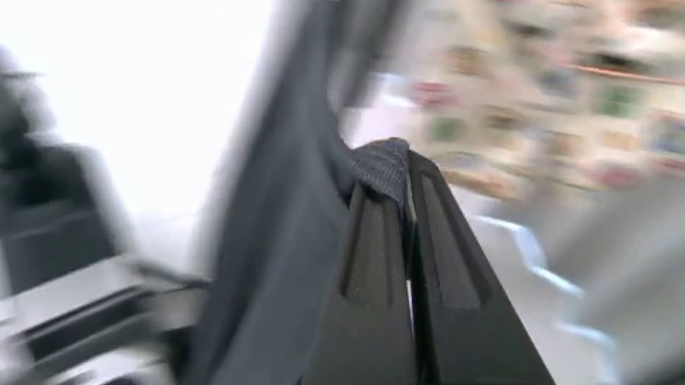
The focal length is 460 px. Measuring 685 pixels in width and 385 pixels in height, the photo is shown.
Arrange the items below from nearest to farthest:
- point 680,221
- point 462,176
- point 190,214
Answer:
point 462,176 → point 680,221 → point 190,214

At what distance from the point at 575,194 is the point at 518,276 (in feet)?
2.37

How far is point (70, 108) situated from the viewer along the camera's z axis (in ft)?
4.45

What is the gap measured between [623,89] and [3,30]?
1.74 m

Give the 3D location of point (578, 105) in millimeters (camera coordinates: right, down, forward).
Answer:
(331, -122, 625)

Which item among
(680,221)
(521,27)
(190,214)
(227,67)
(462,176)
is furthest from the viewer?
(227,67)

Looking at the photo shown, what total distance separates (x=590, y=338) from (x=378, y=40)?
1010 millimetres

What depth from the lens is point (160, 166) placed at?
4.309 ft

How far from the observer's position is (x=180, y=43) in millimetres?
1630

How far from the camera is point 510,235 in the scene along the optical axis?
1.44 meters

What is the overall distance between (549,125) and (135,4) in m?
1.60

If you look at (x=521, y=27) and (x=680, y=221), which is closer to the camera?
(x=521, y=27)

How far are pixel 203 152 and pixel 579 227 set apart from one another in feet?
3.61

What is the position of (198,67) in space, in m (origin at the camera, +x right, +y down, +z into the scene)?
(-0.489, -0.431, 1.579)

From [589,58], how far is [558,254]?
2.966ft

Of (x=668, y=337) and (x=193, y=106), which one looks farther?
(x=193, y=106)

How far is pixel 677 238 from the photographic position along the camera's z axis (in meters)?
1.03

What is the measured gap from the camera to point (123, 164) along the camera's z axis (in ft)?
4.24

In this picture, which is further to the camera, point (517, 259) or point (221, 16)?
point (221, 16)

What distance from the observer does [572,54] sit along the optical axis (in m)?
0.56

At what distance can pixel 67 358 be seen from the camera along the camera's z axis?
567mm

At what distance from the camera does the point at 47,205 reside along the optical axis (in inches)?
24.83

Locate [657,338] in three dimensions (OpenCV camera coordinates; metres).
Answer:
(0.783, 0.364, 1.112)
